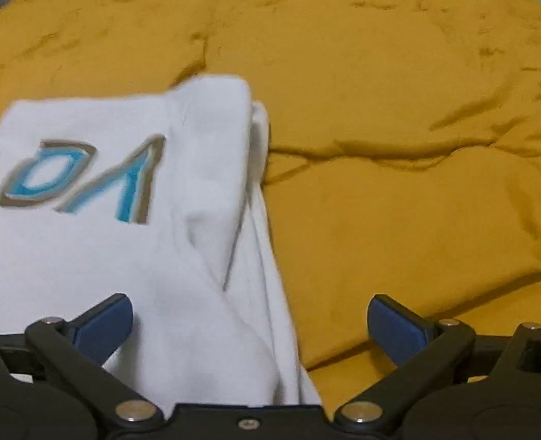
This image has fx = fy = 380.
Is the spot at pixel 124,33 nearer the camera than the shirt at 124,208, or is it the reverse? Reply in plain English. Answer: Comparing the spot at pixel 124,33 and the shirt at 124,208, the smaller distance from the camera belongs to the shirt at 124,208.
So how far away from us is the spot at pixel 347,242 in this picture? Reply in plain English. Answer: The depth of the spot at pixel 347,242 is 0.208 metres.
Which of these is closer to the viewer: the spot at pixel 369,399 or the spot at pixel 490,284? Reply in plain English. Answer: Of the spot at pixel 490,284 and the spot at pixel 369,399, the one nearer the lens is the spot at pixel 369,399.
